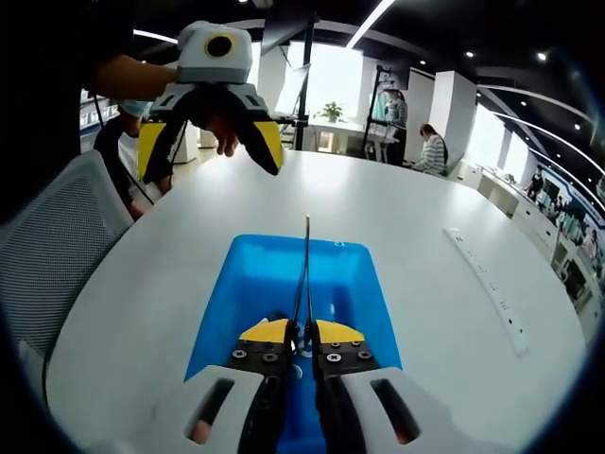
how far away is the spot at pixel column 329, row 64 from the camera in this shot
About 283.7 cm.
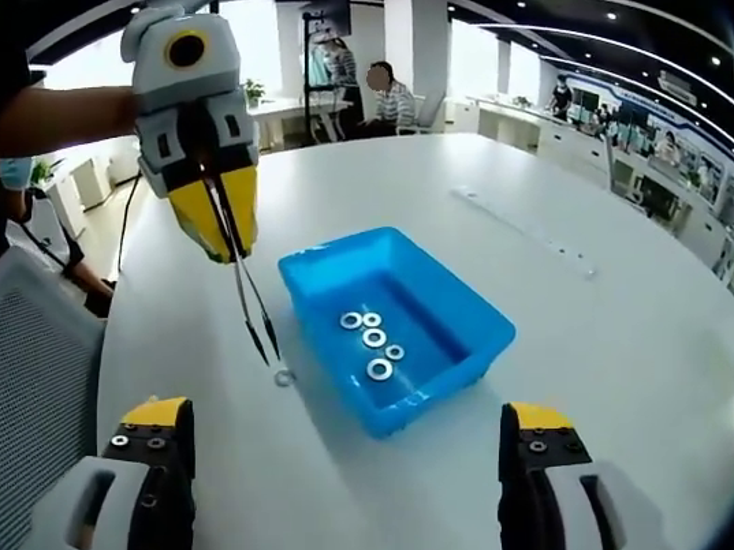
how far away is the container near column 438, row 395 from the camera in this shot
About 14.8 cm.
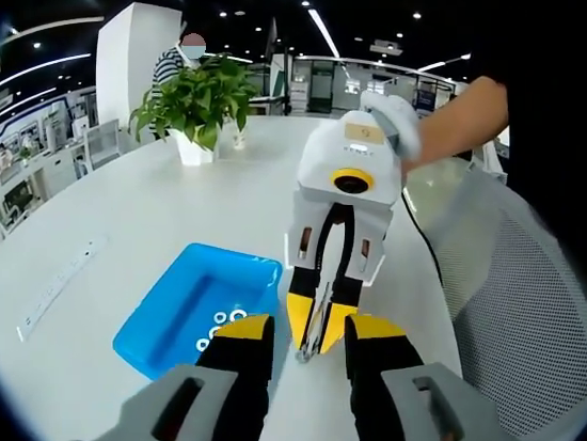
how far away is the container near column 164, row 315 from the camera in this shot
About 20.3 cm.
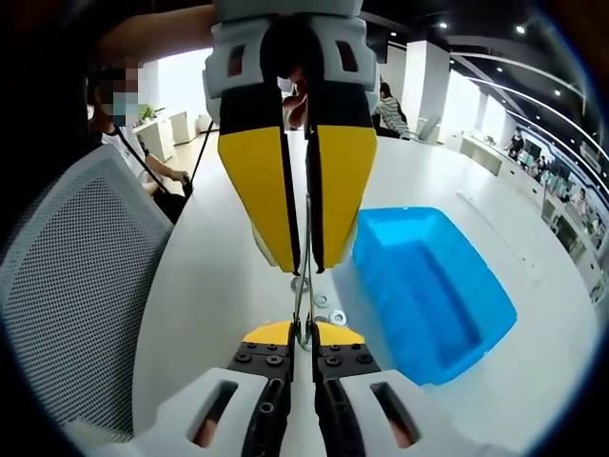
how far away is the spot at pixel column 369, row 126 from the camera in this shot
About 5.8 cm.
